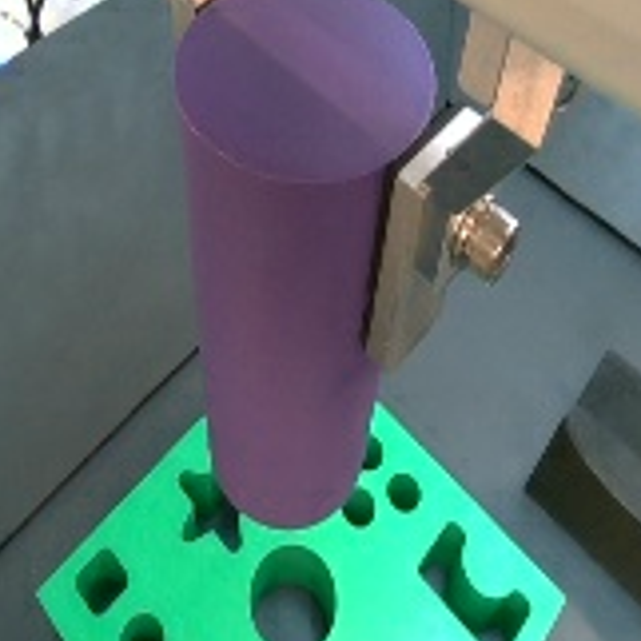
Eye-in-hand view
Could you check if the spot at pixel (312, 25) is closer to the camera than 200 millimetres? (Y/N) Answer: Y
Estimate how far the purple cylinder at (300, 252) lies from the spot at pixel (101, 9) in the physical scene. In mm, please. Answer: around 403 millimetres
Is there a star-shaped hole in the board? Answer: Yes, the board has a star-shaped hole.
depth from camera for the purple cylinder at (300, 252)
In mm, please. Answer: around 112 millimetres
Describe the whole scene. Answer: A metal gripper holds a purple cylinder upright above a green board with cutouts of various shapes, including a star and round holes. The board rests on a dark grey surface. A dark object sits off to the right.
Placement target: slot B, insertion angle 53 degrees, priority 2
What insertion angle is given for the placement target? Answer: The insertion angle is 53 degrees.
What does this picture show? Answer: It shows a gripper holding a purple cylinder over a green board with shaped holes.
